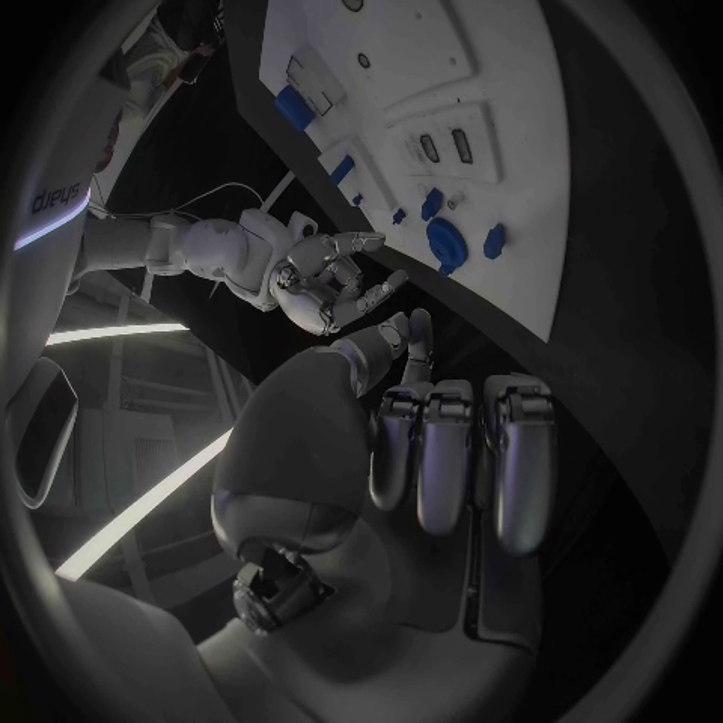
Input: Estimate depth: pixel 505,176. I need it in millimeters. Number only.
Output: 105
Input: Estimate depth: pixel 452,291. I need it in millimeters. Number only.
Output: 356
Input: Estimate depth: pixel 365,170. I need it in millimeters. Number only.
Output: 235
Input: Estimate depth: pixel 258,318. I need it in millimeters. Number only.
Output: 1280
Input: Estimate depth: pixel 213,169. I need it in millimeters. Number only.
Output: 797
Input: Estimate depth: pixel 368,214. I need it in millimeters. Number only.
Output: 390
